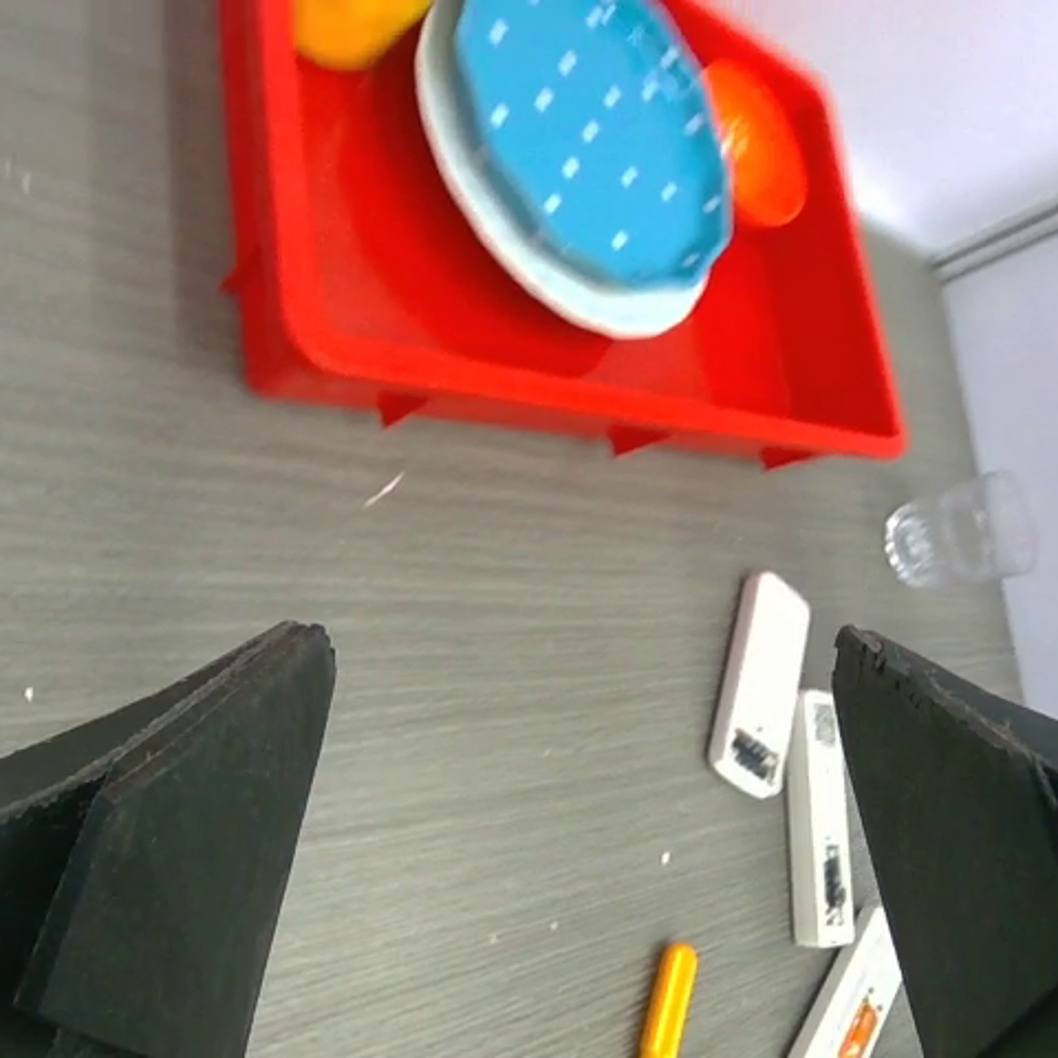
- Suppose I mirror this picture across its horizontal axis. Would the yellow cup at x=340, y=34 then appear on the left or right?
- Left.
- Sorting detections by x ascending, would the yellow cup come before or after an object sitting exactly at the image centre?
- Before.
